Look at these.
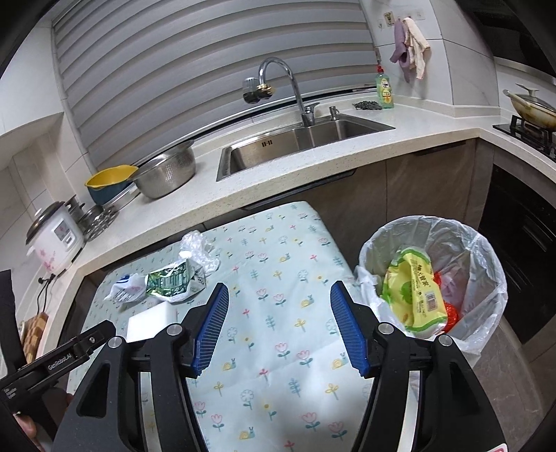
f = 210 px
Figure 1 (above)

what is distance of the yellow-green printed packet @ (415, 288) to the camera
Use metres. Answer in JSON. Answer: {"estimate_m": 0.304}
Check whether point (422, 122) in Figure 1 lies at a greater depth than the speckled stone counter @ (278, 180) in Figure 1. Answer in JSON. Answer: {"estimate": true}
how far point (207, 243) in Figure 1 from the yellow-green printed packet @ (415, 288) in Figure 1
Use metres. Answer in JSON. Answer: {"estimate_m": 0.409}
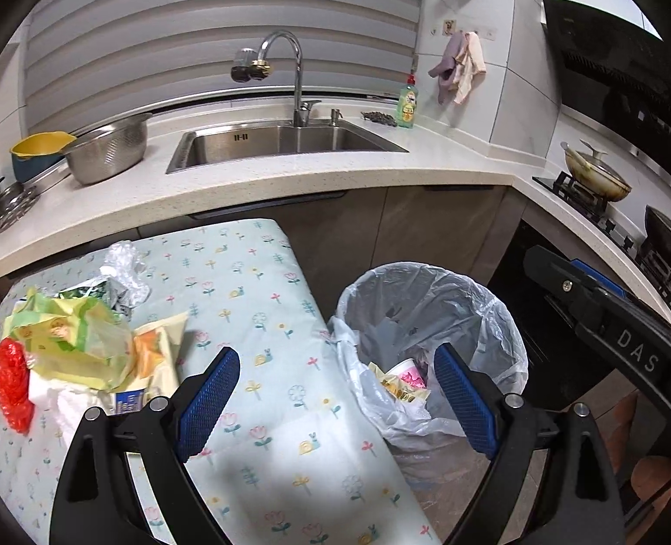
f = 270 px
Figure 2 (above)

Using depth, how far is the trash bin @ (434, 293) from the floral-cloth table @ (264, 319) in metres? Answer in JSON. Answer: {"estimate_m": 0.257}
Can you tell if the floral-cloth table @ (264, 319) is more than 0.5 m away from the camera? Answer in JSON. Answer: {"estimate": false}
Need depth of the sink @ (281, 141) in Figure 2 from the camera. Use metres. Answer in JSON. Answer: {"estimate_m": 0.831}
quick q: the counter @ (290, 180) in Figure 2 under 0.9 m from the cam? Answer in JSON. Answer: {"estimate": true}
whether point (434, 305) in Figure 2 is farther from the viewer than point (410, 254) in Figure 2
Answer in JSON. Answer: {"estimate": false}
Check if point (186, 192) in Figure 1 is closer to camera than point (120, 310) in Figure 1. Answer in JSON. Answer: {"estimate": false}
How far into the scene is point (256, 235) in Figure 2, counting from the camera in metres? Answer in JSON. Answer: {"estimate_m": 0.406}
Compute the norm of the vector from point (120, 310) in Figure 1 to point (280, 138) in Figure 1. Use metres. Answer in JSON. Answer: {"estimate_m": 0.874}
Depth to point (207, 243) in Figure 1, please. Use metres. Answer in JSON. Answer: {"estimate_m": 0.437}
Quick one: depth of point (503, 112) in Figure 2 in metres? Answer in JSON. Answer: {"estimate_m": 0.676}
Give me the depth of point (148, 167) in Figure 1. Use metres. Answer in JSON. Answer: {"estimate_m": 0.690}
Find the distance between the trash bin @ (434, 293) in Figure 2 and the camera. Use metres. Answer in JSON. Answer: {"estimate_m": 0.396}
